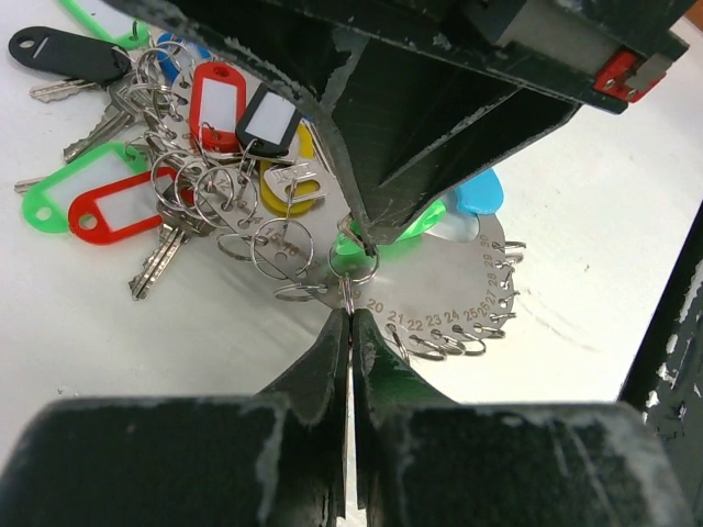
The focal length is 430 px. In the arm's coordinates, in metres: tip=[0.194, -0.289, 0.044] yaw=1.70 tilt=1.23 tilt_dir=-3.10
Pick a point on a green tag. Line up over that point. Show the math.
Green tag: at (103, 165)
Going straight down, the gripper lands at: (335, 333)
Offset right in the image ≈ -0.097 m
Offset up in the image ≈ 0.065 m
Image right, in the arm's axes = (cos(yaw), sin(yaw)) = (cos(1.70), sin(1.70)) = (-0.129, 0.992)
Image up, in the arm's axes = (-sin(yaw), cos(yaw)) = (-0.992, -0.129)
Move = offset right * image right + offset up * image up = -0.097 * (-0.129, 0.992) + 0.065 * (-0.992, -0.129) = (-0.052, -0.105) m
Goal = tip + move = (0.194, -0.289) + (-0.052, -0.105) = (0.142, -0.394) m
Length of the move = sqrt((-0.052)^2 + (-0.105)^2) = 0.117 m
Lined up before the move (within 0.02 m)? 0.117 >= 0.02, so no
